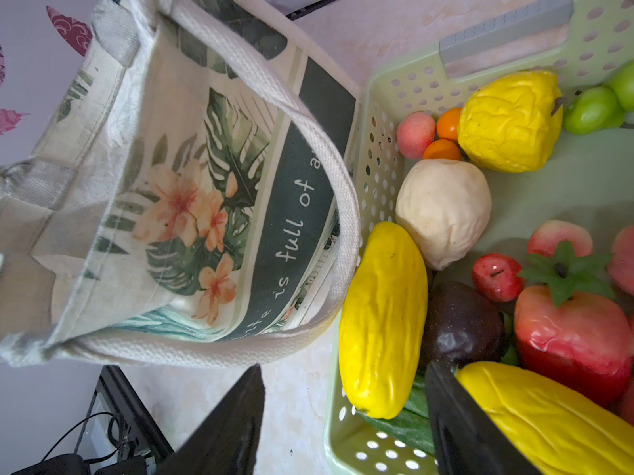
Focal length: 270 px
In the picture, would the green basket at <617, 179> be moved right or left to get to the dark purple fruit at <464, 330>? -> left
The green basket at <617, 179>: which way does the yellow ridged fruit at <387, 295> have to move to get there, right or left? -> right
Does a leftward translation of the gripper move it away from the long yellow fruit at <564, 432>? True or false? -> true
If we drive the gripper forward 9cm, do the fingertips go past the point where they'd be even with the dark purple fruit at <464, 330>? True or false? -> true
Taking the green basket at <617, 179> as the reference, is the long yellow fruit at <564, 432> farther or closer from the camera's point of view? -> closer
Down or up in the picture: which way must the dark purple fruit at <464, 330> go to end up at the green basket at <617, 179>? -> up
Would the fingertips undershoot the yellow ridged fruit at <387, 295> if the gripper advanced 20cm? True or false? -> false
